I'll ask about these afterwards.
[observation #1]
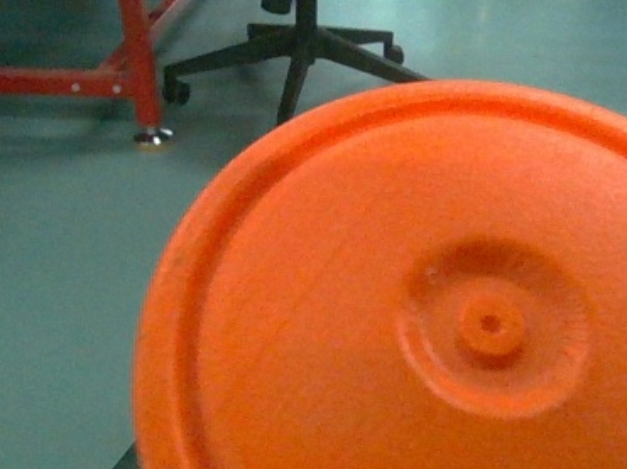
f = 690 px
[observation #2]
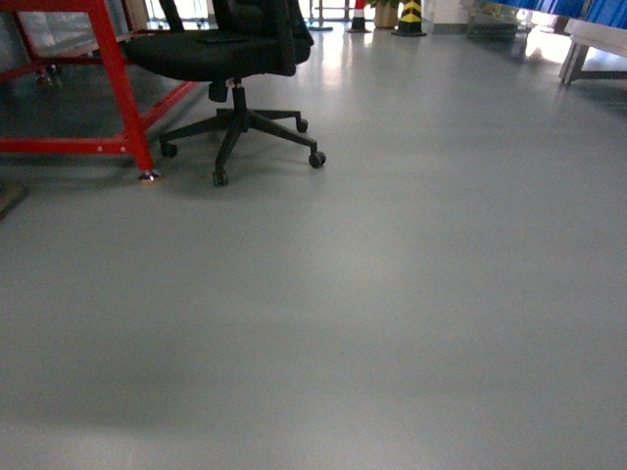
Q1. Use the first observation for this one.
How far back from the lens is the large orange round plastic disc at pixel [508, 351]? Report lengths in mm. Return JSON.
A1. {"estimate_mm": 69}

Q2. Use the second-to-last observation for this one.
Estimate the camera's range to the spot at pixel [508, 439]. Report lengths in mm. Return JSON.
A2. {"estimate_mm": 68}

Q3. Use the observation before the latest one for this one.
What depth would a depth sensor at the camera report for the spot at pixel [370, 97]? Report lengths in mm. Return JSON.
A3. {"estimate_mm": 76}

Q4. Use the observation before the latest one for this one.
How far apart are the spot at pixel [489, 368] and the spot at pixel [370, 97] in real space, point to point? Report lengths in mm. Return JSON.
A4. {"estimate_mm": 32}

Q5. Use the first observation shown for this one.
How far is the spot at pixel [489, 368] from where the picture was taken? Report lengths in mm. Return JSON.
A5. {"estimate_mm": 69}

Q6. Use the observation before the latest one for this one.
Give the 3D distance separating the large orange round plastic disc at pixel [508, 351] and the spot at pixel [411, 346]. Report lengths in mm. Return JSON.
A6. {"estimate_mm": 10}

